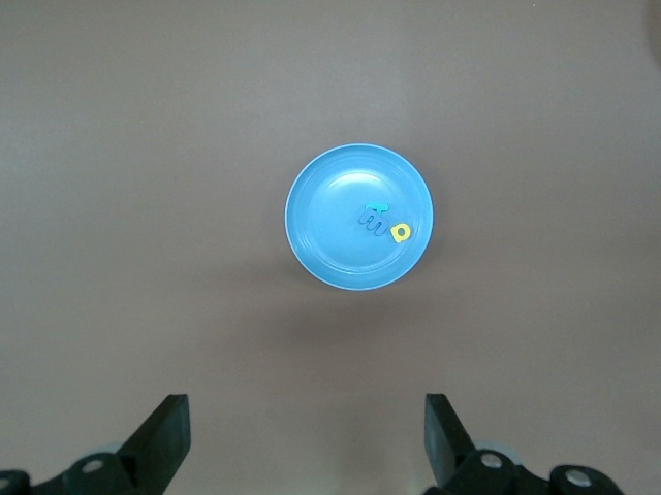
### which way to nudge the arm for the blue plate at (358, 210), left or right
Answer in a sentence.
Pretty sure it's right.

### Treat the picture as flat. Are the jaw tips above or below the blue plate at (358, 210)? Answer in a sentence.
In the picture, the jaw tips are below the blue plate at (358, 210).

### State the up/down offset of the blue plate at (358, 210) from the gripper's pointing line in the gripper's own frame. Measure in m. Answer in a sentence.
It's 0.084m up.

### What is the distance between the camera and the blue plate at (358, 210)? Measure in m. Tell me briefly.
Roughly 0.549m from the viewpoint.

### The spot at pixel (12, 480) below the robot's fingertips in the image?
Yes.

